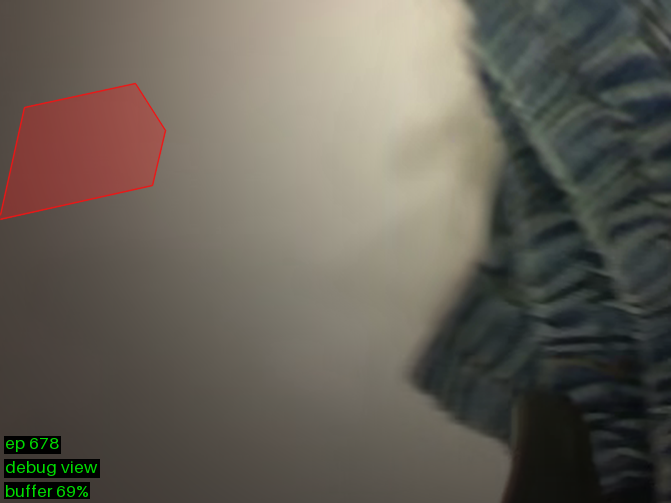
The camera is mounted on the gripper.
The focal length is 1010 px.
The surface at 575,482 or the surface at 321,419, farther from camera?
The surface at 321,419.

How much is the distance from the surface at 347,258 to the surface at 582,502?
Roughly 301 mm.

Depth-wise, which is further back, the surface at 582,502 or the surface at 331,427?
The surface at 331,427.

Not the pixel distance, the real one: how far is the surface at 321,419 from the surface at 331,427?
Roughly 5 mm.

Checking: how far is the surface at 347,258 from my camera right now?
Roughly 398 mm.

